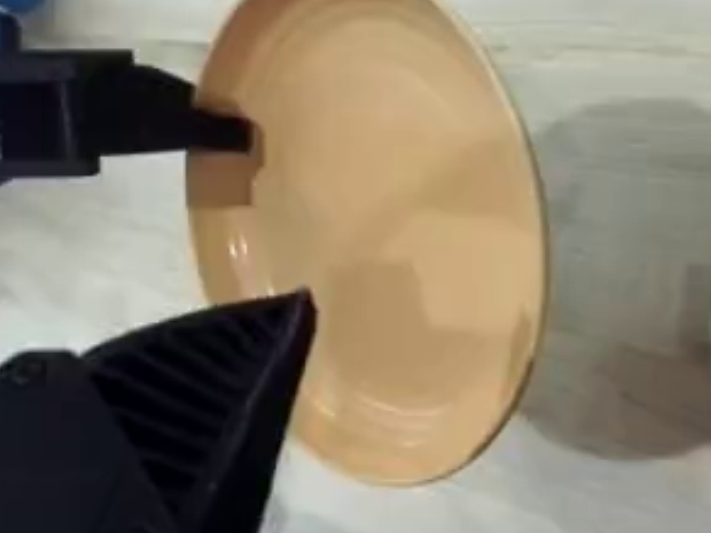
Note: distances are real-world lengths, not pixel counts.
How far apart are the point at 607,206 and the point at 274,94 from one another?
191 mm

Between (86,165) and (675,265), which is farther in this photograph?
(675,265)

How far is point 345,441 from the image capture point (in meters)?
0.313

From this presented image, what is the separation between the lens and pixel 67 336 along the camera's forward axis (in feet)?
2.355

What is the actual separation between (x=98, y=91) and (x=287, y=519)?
1.049ft

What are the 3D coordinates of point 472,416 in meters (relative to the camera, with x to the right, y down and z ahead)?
(0.036, 0.046, 0.273)

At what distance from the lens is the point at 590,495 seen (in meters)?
0.424

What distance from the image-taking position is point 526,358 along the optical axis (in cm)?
24.7

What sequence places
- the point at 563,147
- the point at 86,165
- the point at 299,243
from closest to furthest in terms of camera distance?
the point at 86,165, the point at 299,243, the point at 563,147

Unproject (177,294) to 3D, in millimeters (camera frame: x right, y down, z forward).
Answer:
(-119, 19, 643)

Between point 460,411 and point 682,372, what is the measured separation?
171mm

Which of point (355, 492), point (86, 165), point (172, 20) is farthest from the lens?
point (172, 20)

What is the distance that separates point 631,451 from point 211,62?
0.841 ft

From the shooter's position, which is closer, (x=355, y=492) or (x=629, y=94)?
(x=629, y=94)

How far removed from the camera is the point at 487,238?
0.271 meters

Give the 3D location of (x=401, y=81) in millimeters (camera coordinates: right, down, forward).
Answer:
(15, -61, 292)

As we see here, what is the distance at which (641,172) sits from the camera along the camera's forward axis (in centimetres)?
43.0

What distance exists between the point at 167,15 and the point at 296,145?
416mm

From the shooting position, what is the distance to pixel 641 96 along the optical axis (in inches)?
17.17

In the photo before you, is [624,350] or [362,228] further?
[624,350]

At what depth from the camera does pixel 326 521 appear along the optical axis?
0.527 m

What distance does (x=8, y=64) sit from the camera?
303 mm
